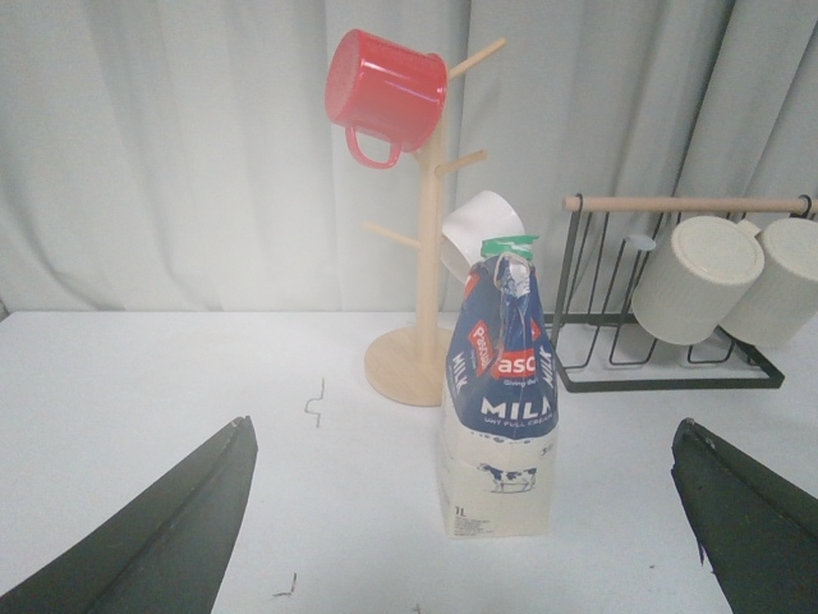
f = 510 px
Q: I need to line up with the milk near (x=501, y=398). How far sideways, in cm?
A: 4.5 cm right, roughly.
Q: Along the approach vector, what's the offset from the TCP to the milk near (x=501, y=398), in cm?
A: 15.4 cm along the approach axis.
